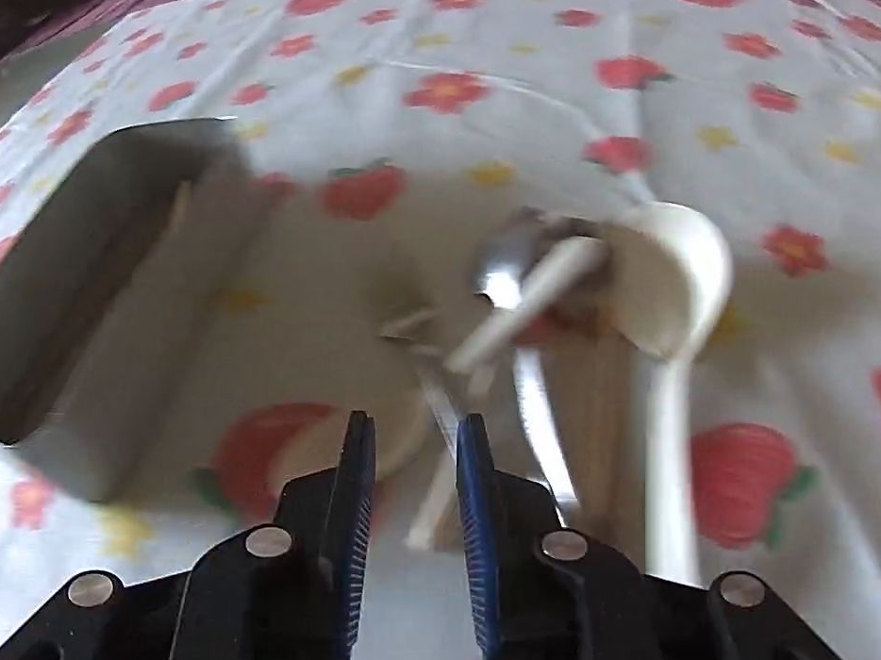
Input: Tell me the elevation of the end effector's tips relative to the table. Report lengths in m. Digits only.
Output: 0.076
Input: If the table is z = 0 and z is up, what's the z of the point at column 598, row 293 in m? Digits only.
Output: 0.015
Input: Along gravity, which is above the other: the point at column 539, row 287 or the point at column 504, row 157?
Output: point at column 539, row 287
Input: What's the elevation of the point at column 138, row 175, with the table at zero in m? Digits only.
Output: 0.022
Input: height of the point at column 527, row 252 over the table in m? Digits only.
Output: 0.022
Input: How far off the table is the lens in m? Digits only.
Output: 0.195
